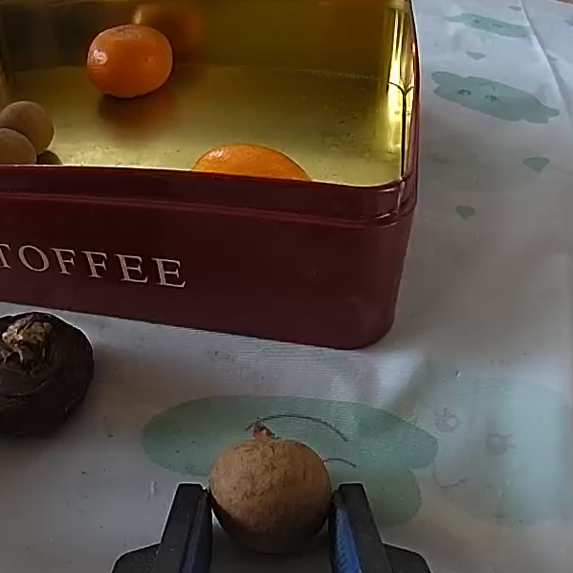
The real-world width of the brown longan is close to 2.6 cm.
